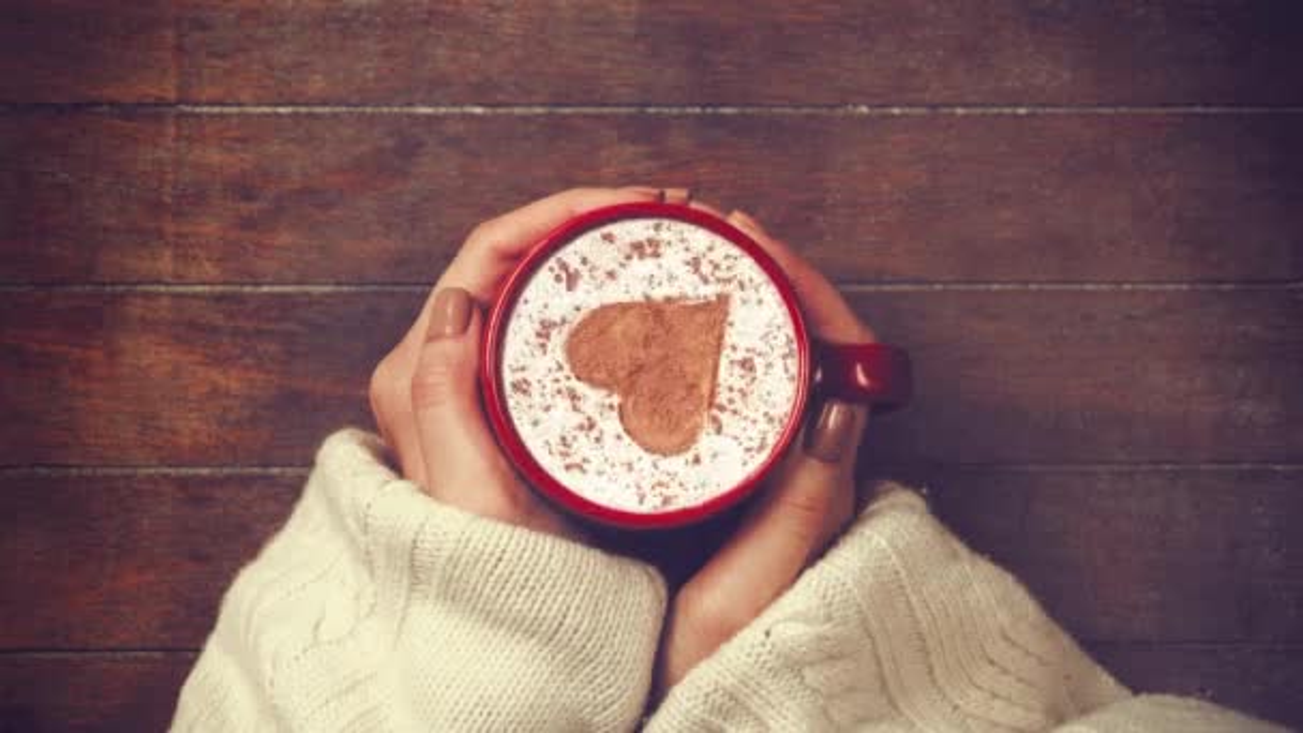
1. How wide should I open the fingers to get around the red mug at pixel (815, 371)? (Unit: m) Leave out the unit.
0.089
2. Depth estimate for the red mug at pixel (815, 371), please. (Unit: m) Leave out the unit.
0.484
